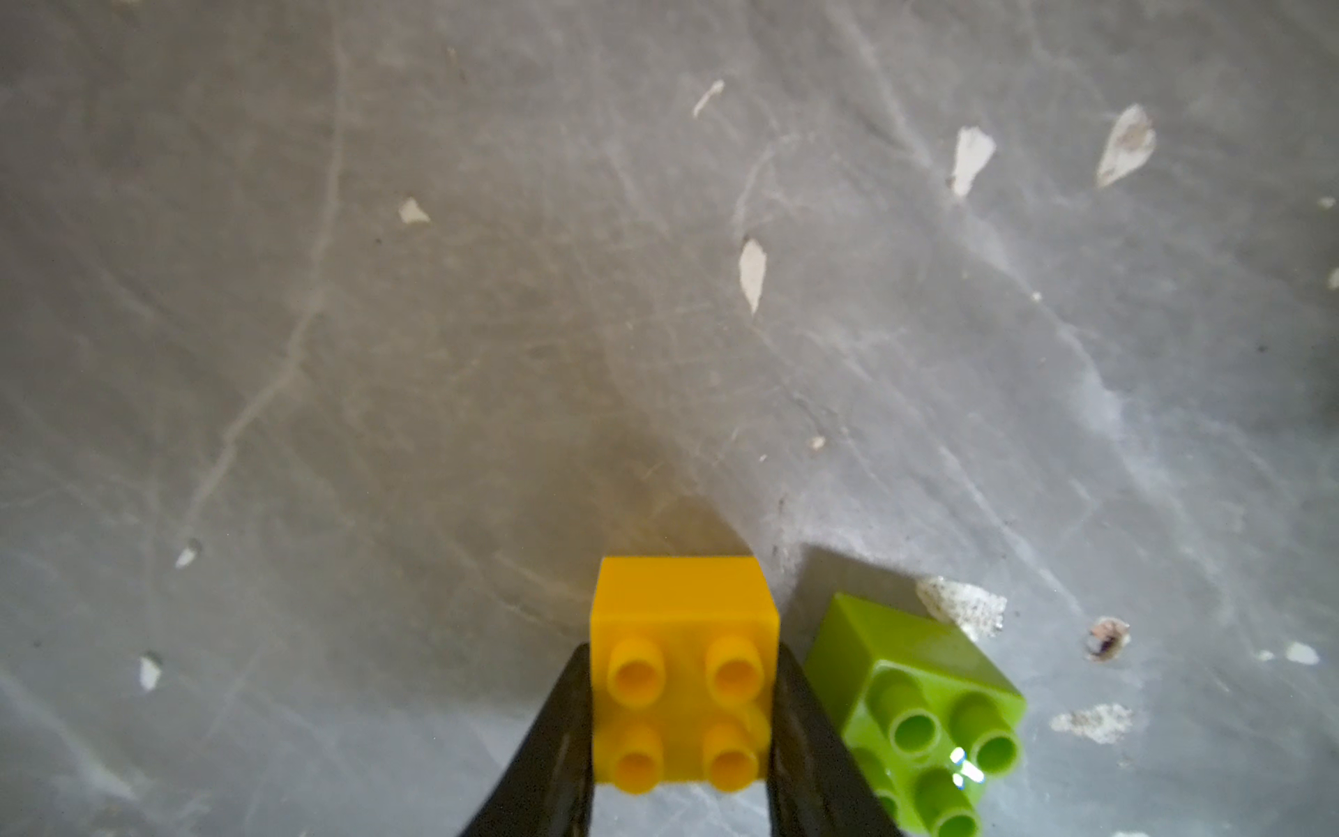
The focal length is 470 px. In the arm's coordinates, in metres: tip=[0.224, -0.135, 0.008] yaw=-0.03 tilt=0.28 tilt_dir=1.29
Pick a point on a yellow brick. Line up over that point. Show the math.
Yellow brick: at (685, 623)
Spot straight below the gripper: (674, 670)
Error right in the image ≈ 0.001 m
Error up in the image ≈ 0.019 m
Image right, in the arm's axes = (cos(yaw), sin(yaw)) = (cos(-0.03), sin(-0.03)) = (1.000, -0.030)
Image up, in the arm's axes = (-sin(yaw), cos(yaw)) = (0.030, 1.000)
Move = error right × image right + error up × image up = 0.001 × (1.000, -0.030) + 0.019 × (0.030, 1.000) = (0.002, 0.019) m
Target = tip + move = (0.224, -0.135) + (0.002, 0.019) = (0.226, -0.116) m
Length of the move = √(0.002² + 0.019²) = 0.019 m
Lined up to begin with (within 0.02 m)? 0.019 < 0.02, so yes
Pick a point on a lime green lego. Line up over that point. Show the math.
Lime green lego: at (923, 707)
Spot straight below the gripper: (674, 670)
Error right in the image ≈ 0.041 m
Error up in the image ≈ 0.006 m, after correcting for the viewing angle (in raw pixels, the point is below the landing spot)
Image right, in the arm's axes = (cos(yaw), sin(yaw)) = (cos(-0.03), sin(-0.03)) = (1.000, -0.030)
Image up, in the arm's axes = (-sin(yaw), cos(yaw)) = (0.030, 1.000)
Move = error right × image right + error up × image up = 0.041 × (1.000, -0.030) + 0.006 × (0.030, 1.000) = (0.041, 0.005) m
Target = tip + move = (0.224, -0.135) + (0.041, 0.005) = (0.265, -0.130) m
Length of the move = √(0.041² + 0.005²) = 0.041 m
Lined up to begin with (within 0.02 m)? 0.041 ≥ 0.02, so no
